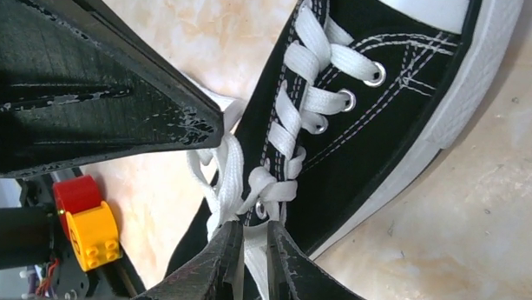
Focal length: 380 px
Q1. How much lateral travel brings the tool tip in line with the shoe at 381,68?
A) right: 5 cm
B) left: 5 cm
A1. A

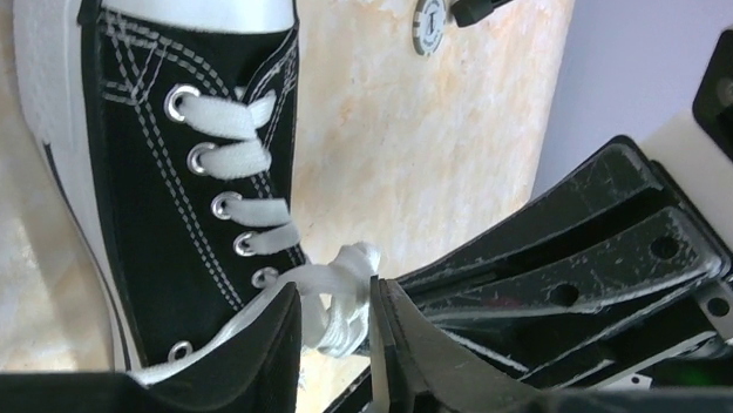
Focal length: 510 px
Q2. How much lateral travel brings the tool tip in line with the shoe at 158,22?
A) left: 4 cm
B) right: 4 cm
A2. A

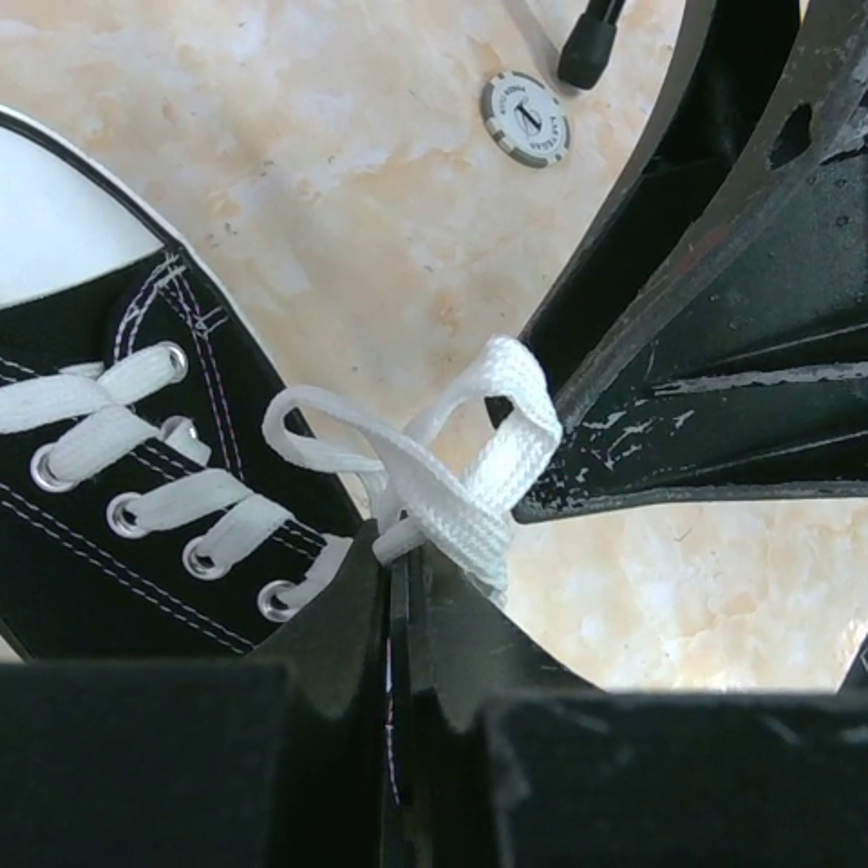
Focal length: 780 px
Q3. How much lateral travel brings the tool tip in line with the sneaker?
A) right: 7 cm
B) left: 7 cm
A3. B

